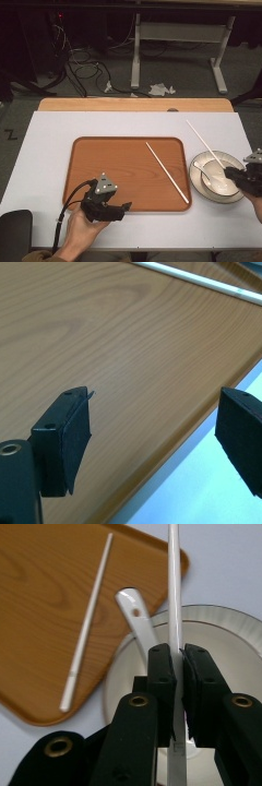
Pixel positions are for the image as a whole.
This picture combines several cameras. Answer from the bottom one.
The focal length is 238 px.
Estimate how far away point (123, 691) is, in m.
0.165
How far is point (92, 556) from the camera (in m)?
0.312
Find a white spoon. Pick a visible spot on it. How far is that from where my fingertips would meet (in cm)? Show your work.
Where the fingertips would meet: pixel (174, 668), depth: about 11.2 cm
White spoon: pixel (138, 622), depth: about 16.8 cm
Forward = object depth - fingertip depth = 16.8 - 11.2 = 5.6 cm
Right of the fingertips: about -2.1 cm
Down from the fingertips: about -2.9 cm
Straight-line distance = sqrt(forward^2 + right^2 + down^2) = sqrt(5.6^2 + (-2.1)^2 + (-2.9)^2) = 6.6 cm
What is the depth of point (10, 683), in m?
0.228
